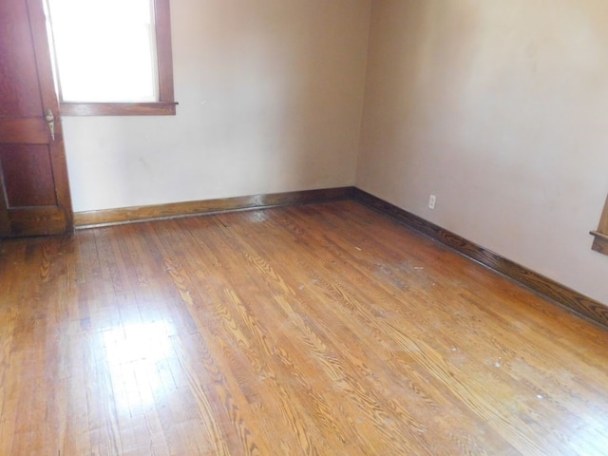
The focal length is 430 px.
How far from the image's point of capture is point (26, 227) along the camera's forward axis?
3299 mm

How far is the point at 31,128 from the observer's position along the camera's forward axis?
3.09 metres

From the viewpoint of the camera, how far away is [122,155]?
3602mm

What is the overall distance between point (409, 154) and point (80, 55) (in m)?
2.79

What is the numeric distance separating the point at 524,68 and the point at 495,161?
633mm

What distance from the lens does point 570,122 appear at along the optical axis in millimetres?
2562

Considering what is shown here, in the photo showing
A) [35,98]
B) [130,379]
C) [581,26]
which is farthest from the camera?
[35,98]

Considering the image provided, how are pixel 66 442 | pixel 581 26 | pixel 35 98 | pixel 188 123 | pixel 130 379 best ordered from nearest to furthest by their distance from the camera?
pixel 66 442
pixel 130 379
pixel 581 26
pixel 35 98
pixel 188 123

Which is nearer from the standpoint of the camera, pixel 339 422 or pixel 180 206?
pixel 339 422

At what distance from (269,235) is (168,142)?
1.20 m

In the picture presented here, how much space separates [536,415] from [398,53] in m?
3.10

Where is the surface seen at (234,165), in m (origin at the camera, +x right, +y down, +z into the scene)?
(-0.66, -0.59, 4.06)

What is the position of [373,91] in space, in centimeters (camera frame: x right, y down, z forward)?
(69, -135, 425)

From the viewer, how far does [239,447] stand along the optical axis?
5.31ft

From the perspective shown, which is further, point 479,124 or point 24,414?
point 479,124

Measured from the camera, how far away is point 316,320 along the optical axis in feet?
8.05

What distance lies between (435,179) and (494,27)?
3.92 feet

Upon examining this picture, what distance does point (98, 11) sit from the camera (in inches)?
127

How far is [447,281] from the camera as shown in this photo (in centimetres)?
298

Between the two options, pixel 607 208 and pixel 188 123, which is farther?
pixel 188 123

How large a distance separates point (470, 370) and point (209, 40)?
3166 millimetres

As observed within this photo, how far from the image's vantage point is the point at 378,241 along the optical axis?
3621 millimetres

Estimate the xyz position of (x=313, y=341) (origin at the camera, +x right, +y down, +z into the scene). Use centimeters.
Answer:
(5, 60, 227)
